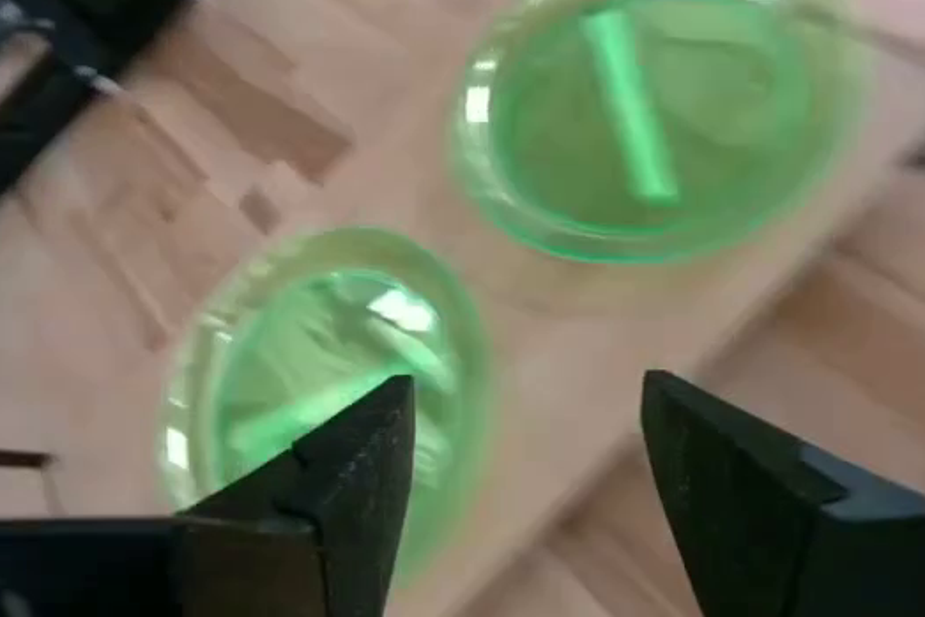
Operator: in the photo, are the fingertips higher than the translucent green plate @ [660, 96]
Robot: no
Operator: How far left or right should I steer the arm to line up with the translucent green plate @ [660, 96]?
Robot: 6.4cm right
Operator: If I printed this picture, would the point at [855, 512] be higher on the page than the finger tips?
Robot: no
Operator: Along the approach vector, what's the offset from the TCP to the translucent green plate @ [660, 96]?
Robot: 15.4cm
